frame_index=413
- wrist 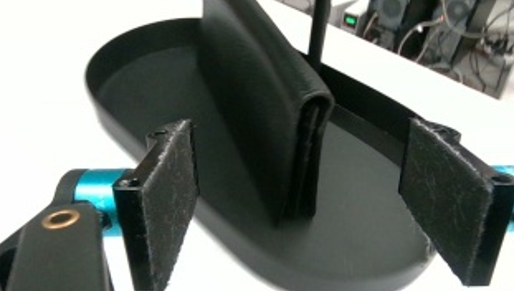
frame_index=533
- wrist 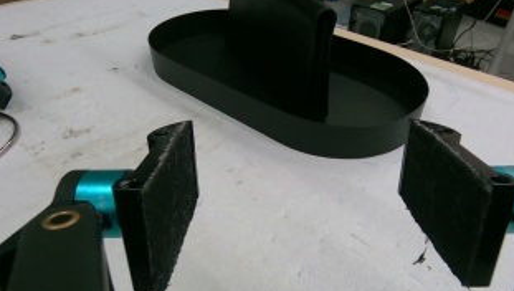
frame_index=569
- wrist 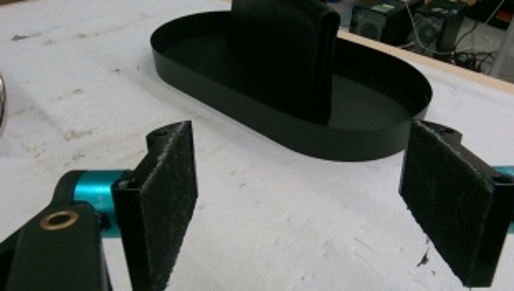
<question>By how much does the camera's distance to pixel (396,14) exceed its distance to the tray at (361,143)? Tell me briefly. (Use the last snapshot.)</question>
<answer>Pixel (396,14) is more remote from the camera than the tray at (361,143) by 126.1 cm.</answer>
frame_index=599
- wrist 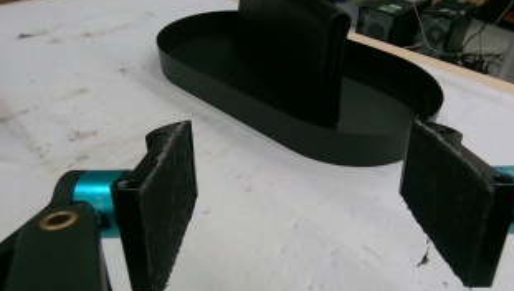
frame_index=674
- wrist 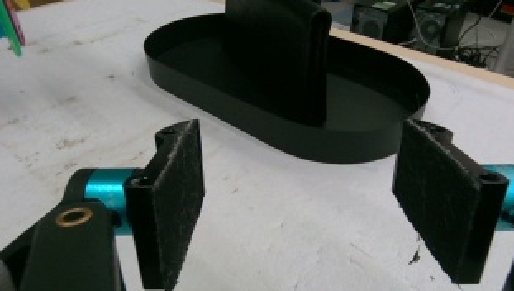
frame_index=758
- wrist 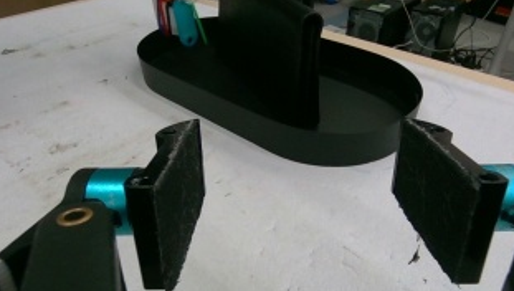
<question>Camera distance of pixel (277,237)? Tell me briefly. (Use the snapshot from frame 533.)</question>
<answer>The range from the camera to pixel (277,237) is 21.1 cm.</answer>
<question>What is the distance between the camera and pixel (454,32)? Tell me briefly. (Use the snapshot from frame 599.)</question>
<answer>The distance from the camera to pixel (454,32) is 156.1 cm.</answer>
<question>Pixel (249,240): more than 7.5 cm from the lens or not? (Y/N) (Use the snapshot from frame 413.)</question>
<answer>Y.</answer>
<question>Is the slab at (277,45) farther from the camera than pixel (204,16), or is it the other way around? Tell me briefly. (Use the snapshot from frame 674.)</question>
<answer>Between the slab at (277,45) and pixel (204,16), the more distant from the lens is pixel (204,16).</answer>
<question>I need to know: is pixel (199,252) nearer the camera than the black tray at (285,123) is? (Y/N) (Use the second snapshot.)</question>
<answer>Y.</answer>
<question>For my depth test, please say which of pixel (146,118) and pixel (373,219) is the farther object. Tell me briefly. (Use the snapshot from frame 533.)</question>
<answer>Measured from the camera, the farther of pixel (146,118) and pixel (373,219) is pixel (146,118).</answer>
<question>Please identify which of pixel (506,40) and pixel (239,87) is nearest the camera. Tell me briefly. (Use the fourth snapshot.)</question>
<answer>In the depth comparison of pixel (506,40) and pixel (239,87), the closer one is pixel (239,87).</answer>
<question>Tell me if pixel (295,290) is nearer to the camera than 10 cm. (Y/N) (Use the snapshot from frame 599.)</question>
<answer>N.</answer>
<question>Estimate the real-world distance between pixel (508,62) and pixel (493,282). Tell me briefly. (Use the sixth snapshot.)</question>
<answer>The distance from pixel (508,62) to pixel (493,282) is 212.2 cm.</answer>
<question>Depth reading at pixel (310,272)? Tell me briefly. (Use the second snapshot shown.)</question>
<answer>The distance between the lens and pixel (310,272) is 19.2 cm.</answer>
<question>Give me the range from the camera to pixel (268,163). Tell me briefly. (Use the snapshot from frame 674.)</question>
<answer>Pixel (268,163) has a depth from the camera of 26.5 cm.</answer>
